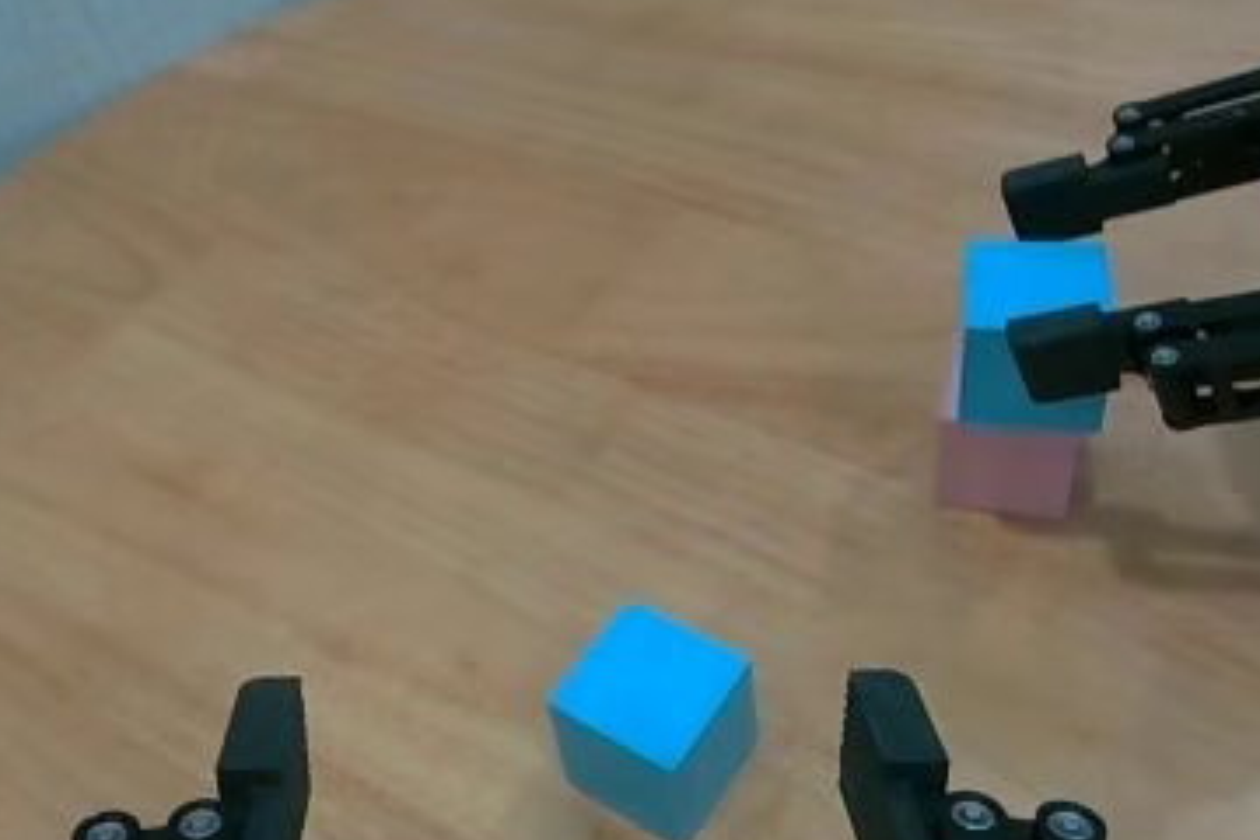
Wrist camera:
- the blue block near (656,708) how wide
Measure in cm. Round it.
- Approximately 4 centimetres.
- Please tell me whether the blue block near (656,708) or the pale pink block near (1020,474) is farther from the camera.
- The pale pink block is the more distant one.
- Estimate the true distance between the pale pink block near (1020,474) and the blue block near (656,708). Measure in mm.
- Estimated: 107 millimetres.
